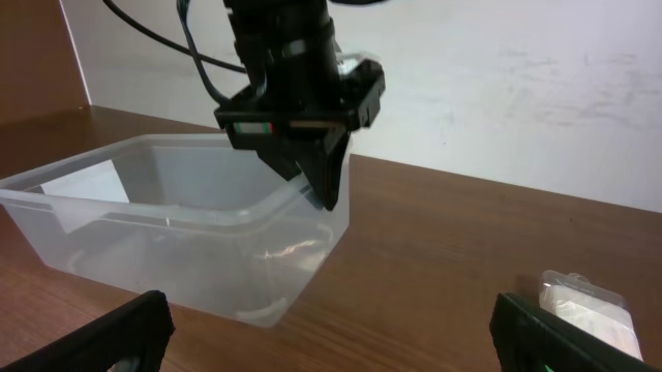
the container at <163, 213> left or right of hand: Left.
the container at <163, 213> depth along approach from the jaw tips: 12.2 centimeters.
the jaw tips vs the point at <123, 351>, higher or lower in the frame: Higher.
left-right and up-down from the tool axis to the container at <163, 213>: Left: 11.0 centimeters, down: 3.9 centimeters.
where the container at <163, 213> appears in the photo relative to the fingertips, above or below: Above.
